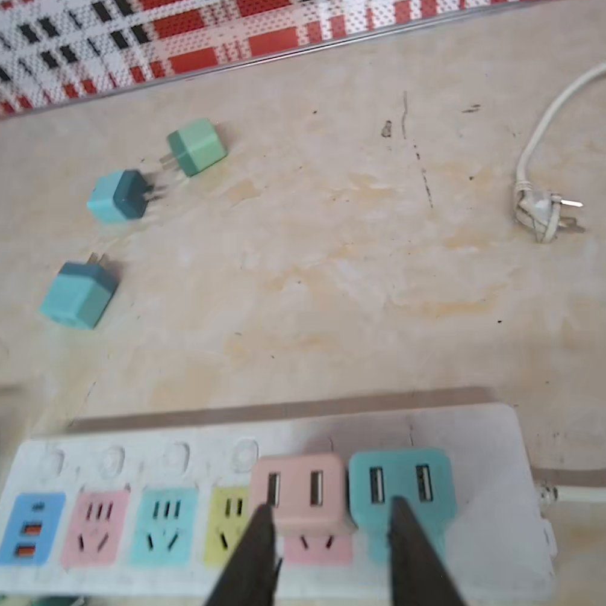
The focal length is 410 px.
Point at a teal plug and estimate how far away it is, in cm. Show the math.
Position in the image: (402, 482)
Edges: (349, 509), (455, 500)
Size in pixels = √((455 - 349)² + (509 - 500)²) = 106 px
Real size ≈ 4.0 cm
Depth = focal length × real size / size in pixels = 410 × 4.0 / 106 = 15.5 cm
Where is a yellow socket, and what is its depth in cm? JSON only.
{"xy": [224, 527], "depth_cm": 20.6}
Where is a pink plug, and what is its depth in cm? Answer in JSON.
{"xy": [300, 491], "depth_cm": 16.3}
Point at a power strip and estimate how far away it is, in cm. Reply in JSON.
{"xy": [493, 440], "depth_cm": 19.7}
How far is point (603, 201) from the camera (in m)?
0.285
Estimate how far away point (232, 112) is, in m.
0.445
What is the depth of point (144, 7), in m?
0.499
